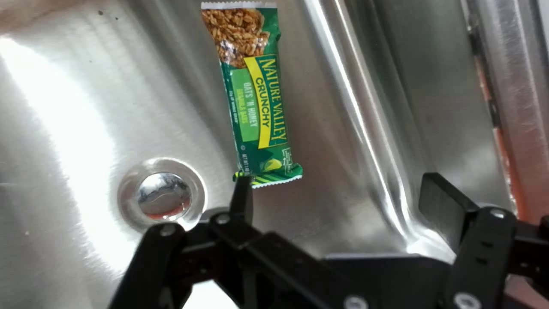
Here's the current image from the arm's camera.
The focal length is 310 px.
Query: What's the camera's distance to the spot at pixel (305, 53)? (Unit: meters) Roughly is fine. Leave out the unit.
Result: 0.24
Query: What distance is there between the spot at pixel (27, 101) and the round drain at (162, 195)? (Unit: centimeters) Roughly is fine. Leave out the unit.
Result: 11
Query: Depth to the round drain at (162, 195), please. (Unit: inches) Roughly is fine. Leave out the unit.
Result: 10
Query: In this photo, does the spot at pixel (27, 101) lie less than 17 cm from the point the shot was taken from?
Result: No.
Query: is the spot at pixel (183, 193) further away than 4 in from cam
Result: Yes.
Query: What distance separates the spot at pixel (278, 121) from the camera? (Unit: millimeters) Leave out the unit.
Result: 233
